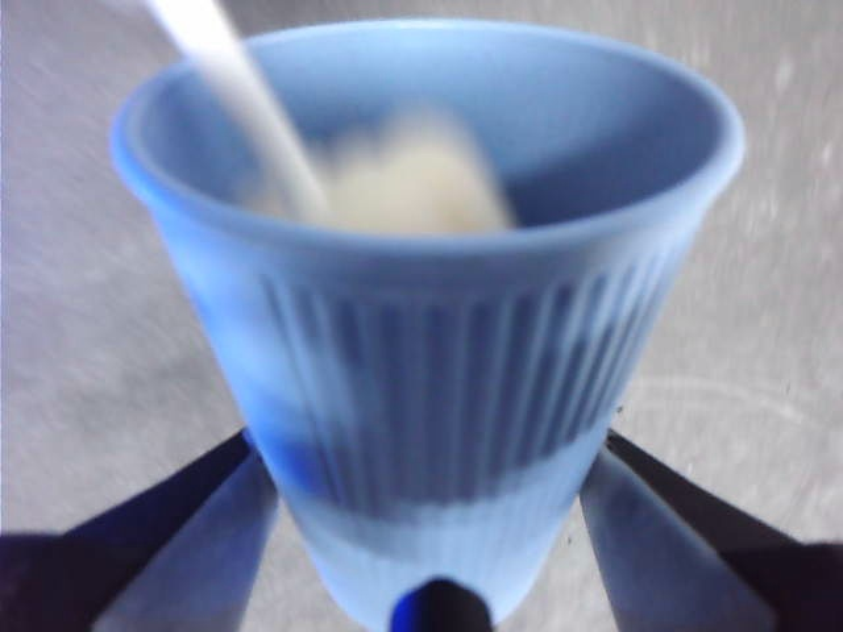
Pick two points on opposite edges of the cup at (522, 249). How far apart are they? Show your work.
Real size ≈ 7.6 cm
Edge pixels: (234, 394), (743, 139)
Size in pixels = √((743 - 234)² + (394 - 139)²) = 569 px
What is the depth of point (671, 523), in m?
0.089
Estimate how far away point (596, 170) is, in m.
0.104
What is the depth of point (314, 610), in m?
0.280
